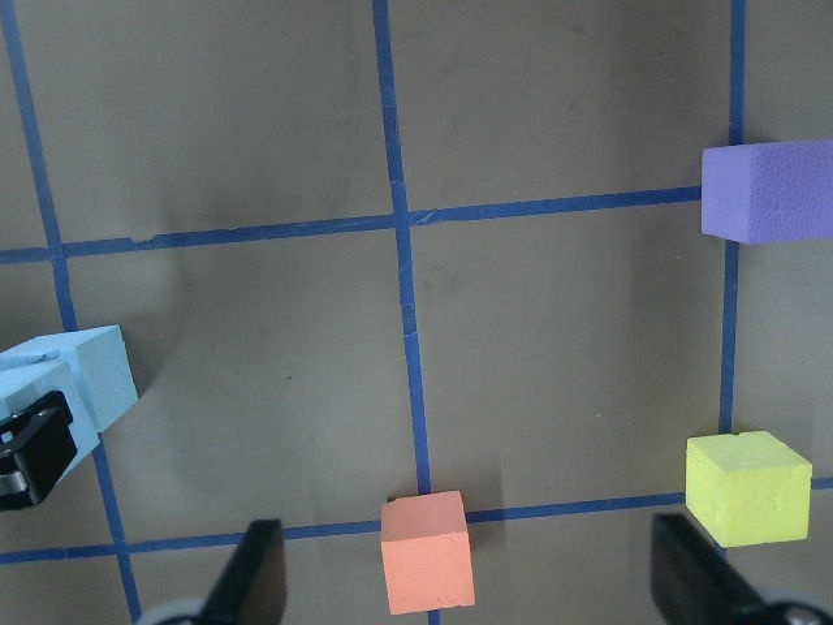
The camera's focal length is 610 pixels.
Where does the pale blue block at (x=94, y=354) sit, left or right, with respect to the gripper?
Left.
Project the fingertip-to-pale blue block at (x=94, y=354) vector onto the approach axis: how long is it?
About 24.2 cm.
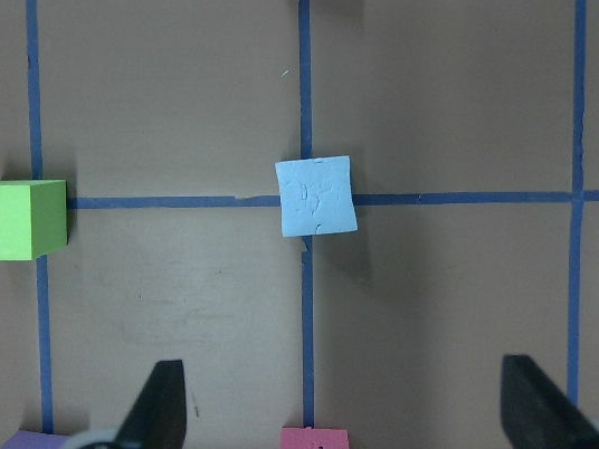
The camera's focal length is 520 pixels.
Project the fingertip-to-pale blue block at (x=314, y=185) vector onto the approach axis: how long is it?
About 24.8 cm.
